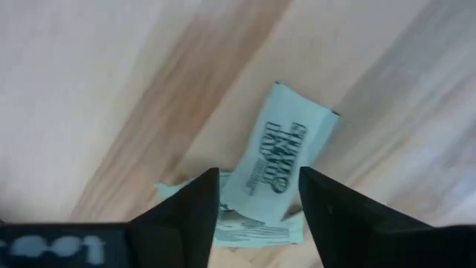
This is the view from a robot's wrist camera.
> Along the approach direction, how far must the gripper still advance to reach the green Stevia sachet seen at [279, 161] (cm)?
0.6 centimetres
